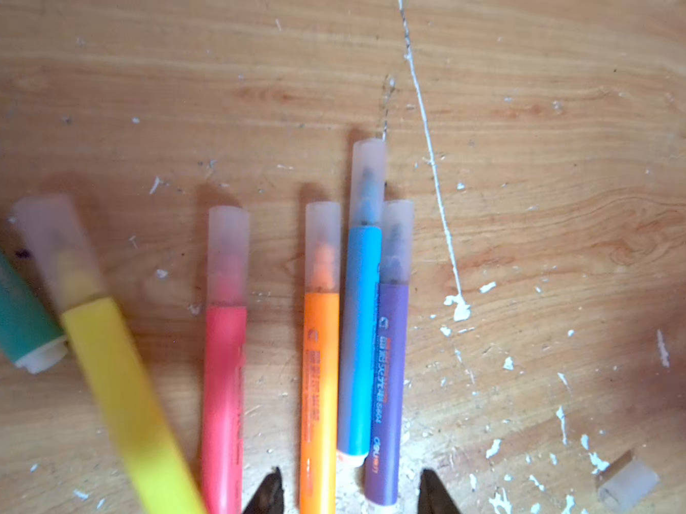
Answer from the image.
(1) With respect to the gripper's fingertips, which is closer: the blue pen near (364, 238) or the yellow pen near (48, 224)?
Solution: blue pen
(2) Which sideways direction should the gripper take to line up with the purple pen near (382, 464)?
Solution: right
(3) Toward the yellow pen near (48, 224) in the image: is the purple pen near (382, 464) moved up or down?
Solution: up
